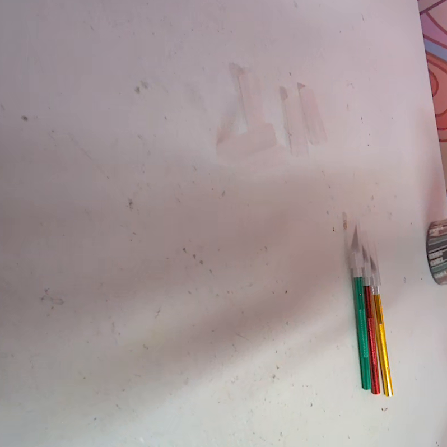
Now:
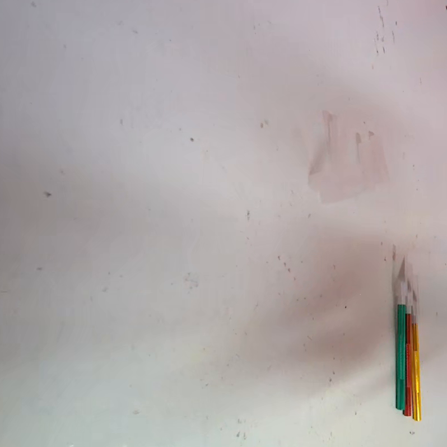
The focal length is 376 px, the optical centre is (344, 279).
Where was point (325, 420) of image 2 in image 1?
[271, 421]
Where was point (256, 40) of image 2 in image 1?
out of view
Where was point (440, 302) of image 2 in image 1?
[407, 266]
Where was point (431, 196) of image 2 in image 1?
[386, 151]
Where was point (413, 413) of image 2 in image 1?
[383, 390]
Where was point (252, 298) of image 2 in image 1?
[151, 304]
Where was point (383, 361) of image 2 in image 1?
[342, 342]
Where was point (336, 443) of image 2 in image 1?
[290, 441]
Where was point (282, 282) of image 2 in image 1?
[192, 278]
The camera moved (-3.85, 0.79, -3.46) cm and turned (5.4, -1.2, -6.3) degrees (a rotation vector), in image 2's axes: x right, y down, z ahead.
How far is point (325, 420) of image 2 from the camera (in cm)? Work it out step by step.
Same point in image 1: (271, 421)
Lens distortion: small, but non-square pixels can throw off triangulation
Depth by eye ≈ 26.6 cm
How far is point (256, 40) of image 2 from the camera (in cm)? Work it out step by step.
Same point in image 1: out of view, so can't triangulate
Depth by eye ≈ 23.0 cm
